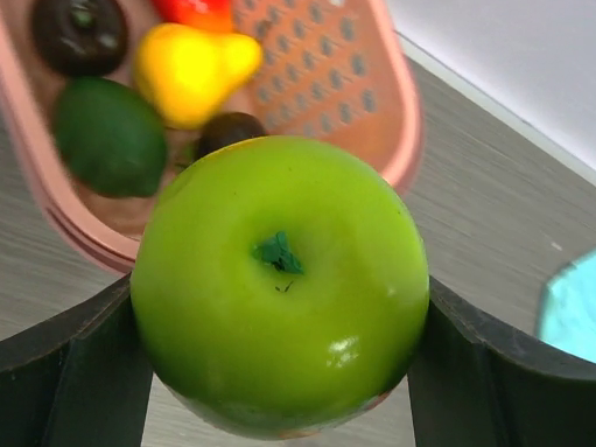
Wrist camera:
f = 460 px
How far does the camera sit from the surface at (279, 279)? 9.6 cm.
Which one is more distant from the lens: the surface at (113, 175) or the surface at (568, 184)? The surface at (568, 184).
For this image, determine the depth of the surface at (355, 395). 9.7 cm.
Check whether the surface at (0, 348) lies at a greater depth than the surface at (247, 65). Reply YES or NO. NO.
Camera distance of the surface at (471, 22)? 45.9 cm.
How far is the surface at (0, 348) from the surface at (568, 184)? 65.9 cm.
